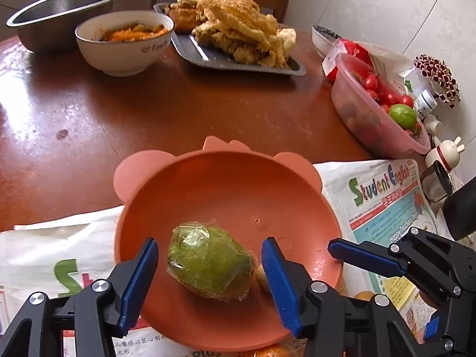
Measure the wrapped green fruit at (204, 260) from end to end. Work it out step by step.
True size ≈ 4.8 cm
Edge pixels: (167, 251), (253, 272)
Size in the image = √((253 − 167)² + (272 − 251)²) = 89 px
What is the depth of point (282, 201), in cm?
17.5
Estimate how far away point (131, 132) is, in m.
0.190
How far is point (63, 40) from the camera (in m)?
0.210
